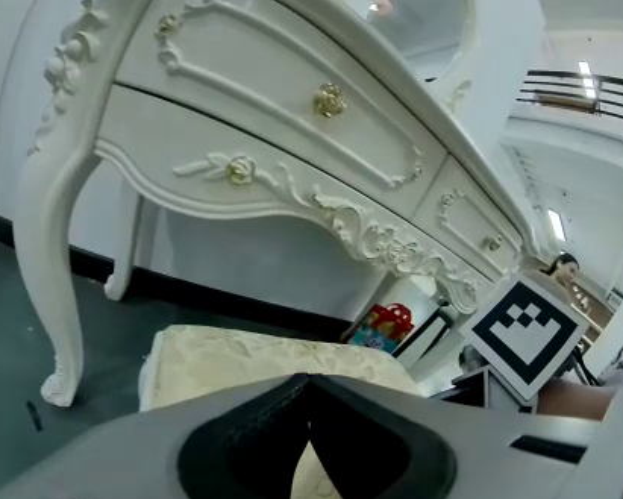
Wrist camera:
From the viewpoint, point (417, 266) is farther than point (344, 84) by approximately 16.4 cm.
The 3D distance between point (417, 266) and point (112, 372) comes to 74.0 cm.
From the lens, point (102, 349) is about 44.4 cm away.
